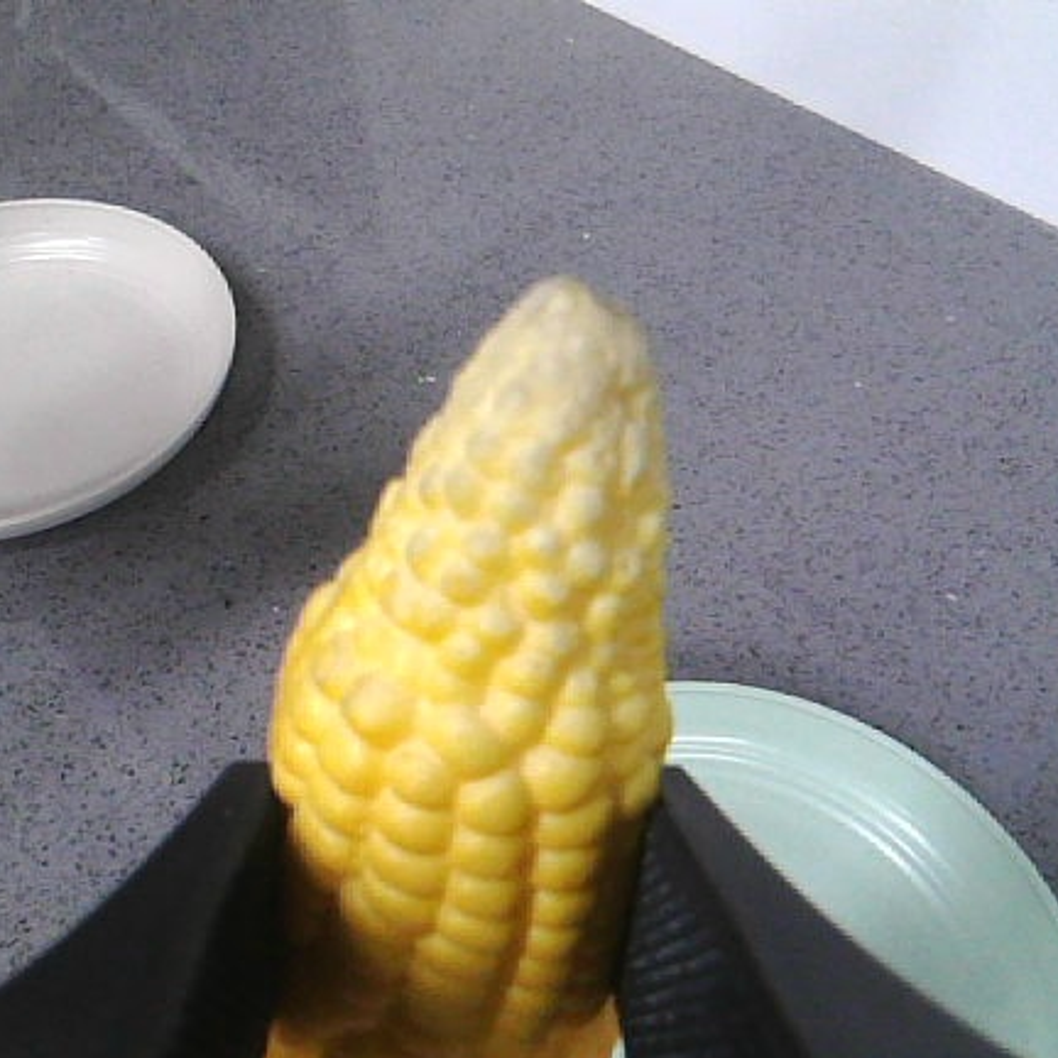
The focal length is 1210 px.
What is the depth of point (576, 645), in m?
0.098
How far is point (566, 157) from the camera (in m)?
0.625
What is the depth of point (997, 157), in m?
0.572
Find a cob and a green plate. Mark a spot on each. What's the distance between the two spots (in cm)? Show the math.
Cob: pixel (476, 713), depth ≈ 9.7 cm
Green plate: pixel (904, 860), depth ≈ 36.9 cm
Offset across the image ≈ 15.4 cm
Depth offset = 36.9 − 9.7 = 27.2 cm
Distance = √(offset across the image² + depth offset²) = √(15.4² + 27.2²) = 31.3 cm
